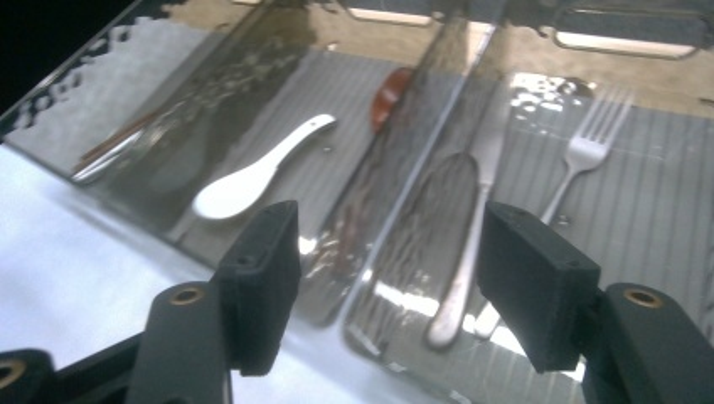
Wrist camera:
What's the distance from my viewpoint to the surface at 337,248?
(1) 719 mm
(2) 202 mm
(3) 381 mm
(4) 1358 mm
2
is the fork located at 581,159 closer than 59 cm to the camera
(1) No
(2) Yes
2
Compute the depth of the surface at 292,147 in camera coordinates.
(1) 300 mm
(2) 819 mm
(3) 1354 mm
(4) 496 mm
1
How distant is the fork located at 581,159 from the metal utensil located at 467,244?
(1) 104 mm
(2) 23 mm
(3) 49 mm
1
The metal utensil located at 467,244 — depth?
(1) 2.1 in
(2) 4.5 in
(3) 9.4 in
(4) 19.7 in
3
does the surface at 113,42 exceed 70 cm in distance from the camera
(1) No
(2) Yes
1
